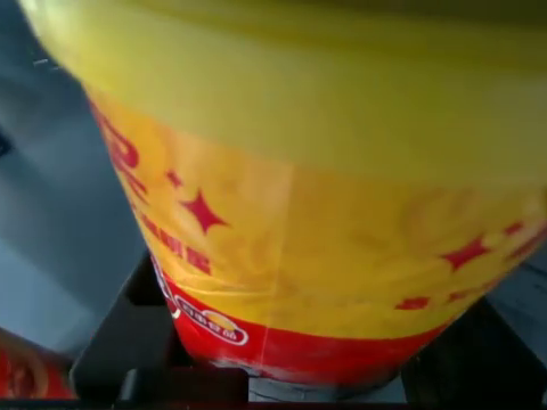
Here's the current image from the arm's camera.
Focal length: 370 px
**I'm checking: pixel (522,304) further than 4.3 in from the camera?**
Yes

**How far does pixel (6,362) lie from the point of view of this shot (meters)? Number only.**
0.175

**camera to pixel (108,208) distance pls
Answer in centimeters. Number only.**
36.6

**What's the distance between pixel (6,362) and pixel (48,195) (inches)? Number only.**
9.7

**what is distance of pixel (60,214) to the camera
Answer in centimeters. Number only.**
36.5

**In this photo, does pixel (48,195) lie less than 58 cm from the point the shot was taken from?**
Yes

